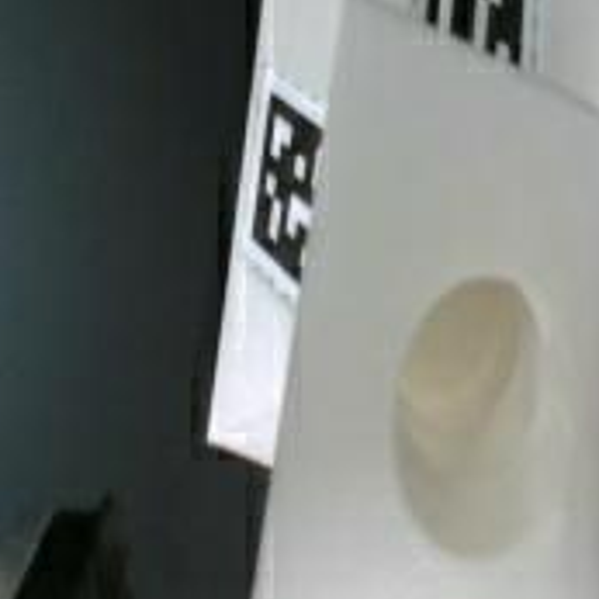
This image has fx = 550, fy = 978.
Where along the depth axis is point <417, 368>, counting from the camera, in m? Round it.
approximately 0.11 m
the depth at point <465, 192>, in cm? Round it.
approximately 7 cm
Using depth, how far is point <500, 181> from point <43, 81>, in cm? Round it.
approximately 11 cm
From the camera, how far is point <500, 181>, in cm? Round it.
approximately 7 cm
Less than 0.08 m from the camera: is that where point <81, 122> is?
no
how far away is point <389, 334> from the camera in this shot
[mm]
approximately 76 mm
